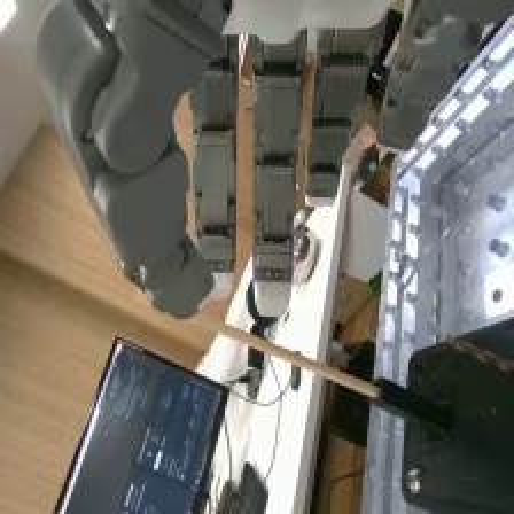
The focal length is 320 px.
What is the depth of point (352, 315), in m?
2.05
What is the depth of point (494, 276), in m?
0.18
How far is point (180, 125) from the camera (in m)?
3.23
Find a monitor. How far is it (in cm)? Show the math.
Pixel: (148, 446)
Endpoints: (87, 426), (210, 469)
Span in the image = sqrt((210 - 87)**2 + (469 - 426)**2) = 130 px
Physical span ~ 32.5 cm
Distance from the camera = focal length * physical span / span in the image = 320 * 32.5 / 130 = 80.0 cm
